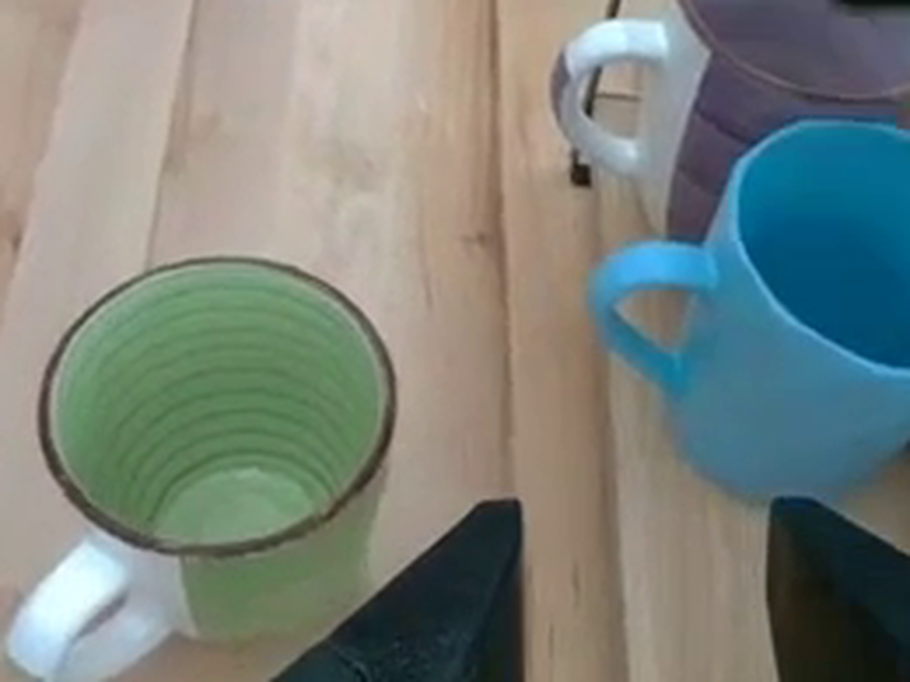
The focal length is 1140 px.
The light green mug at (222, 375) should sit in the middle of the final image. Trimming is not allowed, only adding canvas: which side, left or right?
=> left
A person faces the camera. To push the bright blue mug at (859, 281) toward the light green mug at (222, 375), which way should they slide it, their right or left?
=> right
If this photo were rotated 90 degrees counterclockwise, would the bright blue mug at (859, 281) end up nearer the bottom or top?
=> top
